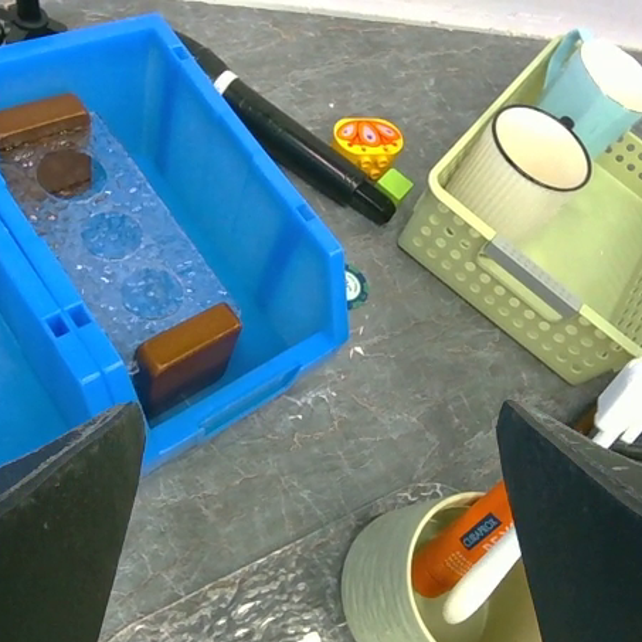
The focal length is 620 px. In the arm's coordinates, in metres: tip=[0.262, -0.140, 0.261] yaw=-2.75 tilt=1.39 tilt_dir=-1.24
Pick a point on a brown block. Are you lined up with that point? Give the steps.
Brown block: at (29, 121)
Where the gripper would land if lowered straight down: (197, 570)
Gap right in the image ≈ -0.131 m
Gap up in the image ≈ 0.234 m
Image right, in the arm's axes = (cos(yaw), sin(yaw)) = (cos(-2.75), sin(-2.75)) = (-0.924, -0.382)
Image up, in the arm's axes = (-sin(yaw), cos(yaw)) = (0.382, -0.924)
Move = gap right × image right + gap up × image up = -0.131 × (-0.924, -0.382) + 0.234 × (0.382, -0.924) = (0.210, -0.166) m
Goal = tip + move = (0.262, -0.140) + (0.210, -0.166) = (0.472, -0.306) m
Distance to move = √(0.210² + (-0.166)²) = 0.268 m
Lined up (within 0.02 m)? 0.268 ≥ 0.02, so no
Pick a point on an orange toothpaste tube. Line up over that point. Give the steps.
Orange toothpaste tube: at (458, 546)
Where the gripper would land if lowered straight down: (197, 570)
Gap right in the image ≈ 0.132 m
Gap up in the image ≈ 0.007 m
Image right, in the arm's axes = (cos(yaw), sin(yaw)) = (cos(-2.75), sin(-2.75)) = (-0.924, -0.382)
Image up, in the arm's axes = (-sin(yaw), cos(yaw)) = (0.382, -0.924)
Move = gap right × image right + gap up × image up = 0.132 × (-0.924, -0.382) + 0.007 × (0.382, -0.924) = (-0.119, -0.057) m
Goal = tip + move = (0.262, -0.140) + (-0.119, -0.057) = (0.143, -0.197) m
Distance to move = √((-0.119)² + (-0.057)²) = 0.132 m
Lined up already (within 0.02 m)? 0.132 ≥ 0.02, so no
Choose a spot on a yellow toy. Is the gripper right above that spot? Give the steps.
Yellow toy: at (366, 142)
Where the gripper would land if lowered straight down: (197, 570)
Gap right in the image ≈ 0.103 m
Gap up in the image ≈ 0.337 m
Image right, in the arm's axes = (cos(yaw), sin(yaw)) = (cos(-2.75), sin(-2.75)) = (-0.924, -0.382)
Image up, in the arm's axes = (-sin(yaw), cos(yaw)) = (0.382, -0.924)
Move = gap right × image right + gap up × image up = 0.103 × (-0.924, -0.382) + 0.337 × (0.382, -0.924) = (0.034, -0.351) m
Goal = tip + move = (0.262, -0.140) + (0.034, -0.351) = (0.296, -0.491) m
Distance to move = √(0.034² + (-0.351)²) = 0.353 m
Lined up (within 0.02 m)? 0.353 ≥ 0.02, so no
